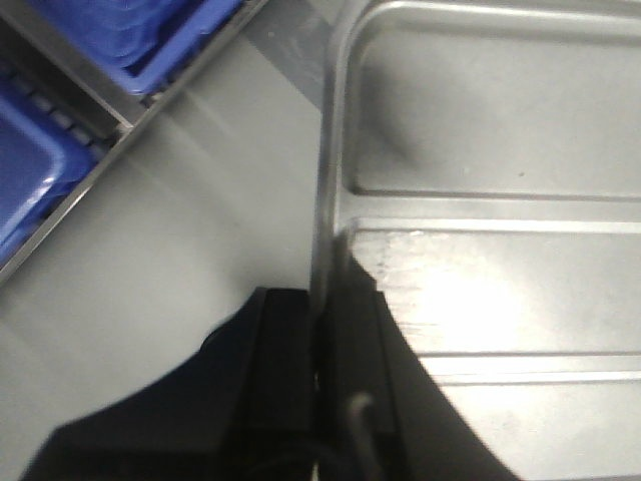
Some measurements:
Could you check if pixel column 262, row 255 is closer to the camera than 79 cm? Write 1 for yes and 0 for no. 0
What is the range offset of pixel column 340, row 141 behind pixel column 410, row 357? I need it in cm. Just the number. 3.6
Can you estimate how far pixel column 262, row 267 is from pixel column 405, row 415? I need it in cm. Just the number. 99.8
